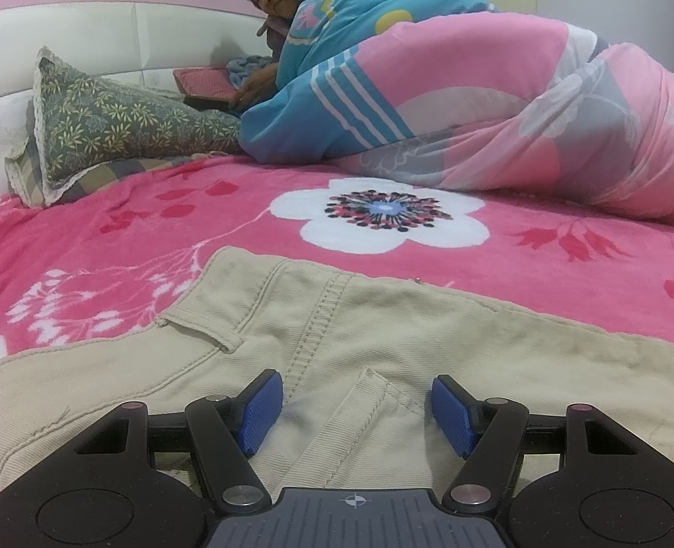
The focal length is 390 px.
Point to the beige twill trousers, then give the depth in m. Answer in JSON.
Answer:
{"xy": [407, 346], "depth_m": 0.141}

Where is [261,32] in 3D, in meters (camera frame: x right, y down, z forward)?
(-0.208, -0.642, 0.870)

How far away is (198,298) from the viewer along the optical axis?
17.4cm

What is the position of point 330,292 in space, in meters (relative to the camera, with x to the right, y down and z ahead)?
(-0.003, 0.008, 0.163)

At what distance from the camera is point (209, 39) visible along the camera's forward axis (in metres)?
0.893

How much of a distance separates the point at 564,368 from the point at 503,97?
391 mm

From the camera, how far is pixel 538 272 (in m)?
0.289

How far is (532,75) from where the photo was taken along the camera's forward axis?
396 mm

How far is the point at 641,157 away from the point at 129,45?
0.998 m

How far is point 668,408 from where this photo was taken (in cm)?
12.0

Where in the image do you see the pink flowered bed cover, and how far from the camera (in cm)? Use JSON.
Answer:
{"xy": [150, 223], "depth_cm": 38.7}

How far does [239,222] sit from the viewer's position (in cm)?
38.2

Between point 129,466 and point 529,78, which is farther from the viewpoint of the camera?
point 529,78

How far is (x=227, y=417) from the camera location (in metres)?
0.094

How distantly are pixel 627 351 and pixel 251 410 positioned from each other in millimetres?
181

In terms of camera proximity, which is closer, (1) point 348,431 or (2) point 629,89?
(1) point 348,431

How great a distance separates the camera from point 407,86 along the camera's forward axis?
1.469 ft

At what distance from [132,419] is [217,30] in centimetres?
115.5

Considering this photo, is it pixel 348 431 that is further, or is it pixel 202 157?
pixel 202 157
